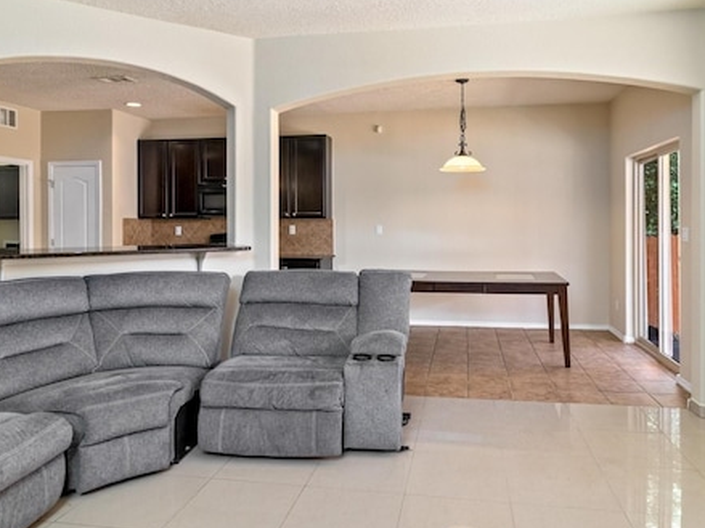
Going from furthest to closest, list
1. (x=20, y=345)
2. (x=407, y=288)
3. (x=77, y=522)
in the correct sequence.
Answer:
(x=407, y=288) > (x=20, y=345) > (x=77, y=522)

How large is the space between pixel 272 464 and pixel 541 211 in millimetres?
4436

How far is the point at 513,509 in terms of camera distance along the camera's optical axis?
7.51ft

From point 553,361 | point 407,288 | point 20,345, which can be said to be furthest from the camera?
point 553,361

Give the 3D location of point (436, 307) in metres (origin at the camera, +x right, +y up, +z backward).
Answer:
(1.01, -0.51, -6.26)

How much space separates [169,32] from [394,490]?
10.5ft

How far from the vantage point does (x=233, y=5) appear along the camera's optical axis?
322 centimetres

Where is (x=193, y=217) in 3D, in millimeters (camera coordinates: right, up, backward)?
(-1889, 566, -6262)

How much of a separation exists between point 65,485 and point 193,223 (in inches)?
168

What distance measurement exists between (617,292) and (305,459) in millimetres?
4218

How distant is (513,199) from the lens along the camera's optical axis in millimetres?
6012

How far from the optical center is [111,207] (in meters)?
5.97

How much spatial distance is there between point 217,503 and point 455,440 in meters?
1.35

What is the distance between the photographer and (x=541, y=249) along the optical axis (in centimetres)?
599

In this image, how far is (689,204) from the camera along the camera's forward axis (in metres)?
3.73

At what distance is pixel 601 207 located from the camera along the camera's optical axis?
583 centimetres

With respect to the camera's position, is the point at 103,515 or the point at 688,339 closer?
the point at 103,515

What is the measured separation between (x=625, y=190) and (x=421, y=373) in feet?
9.43

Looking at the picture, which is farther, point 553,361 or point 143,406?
point 553,361

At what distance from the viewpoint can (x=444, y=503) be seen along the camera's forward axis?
2352 mm

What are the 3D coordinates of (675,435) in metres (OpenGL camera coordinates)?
(1.90, -1.01, -3.08)

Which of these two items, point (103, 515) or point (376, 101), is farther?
point (376, 101)

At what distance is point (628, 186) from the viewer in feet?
17.0
